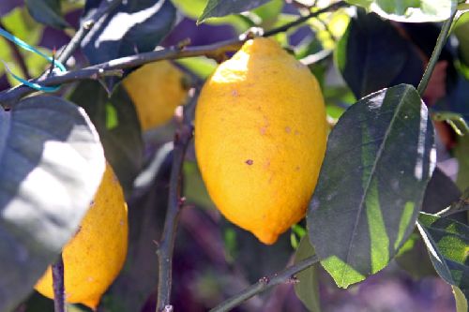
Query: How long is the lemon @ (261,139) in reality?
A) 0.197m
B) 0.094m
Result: B)
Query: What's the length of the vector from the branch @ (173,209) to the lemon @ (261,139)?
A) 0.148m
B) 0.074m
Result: B)
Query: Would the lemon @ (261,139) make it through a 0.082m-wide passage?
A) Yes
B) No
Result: A)
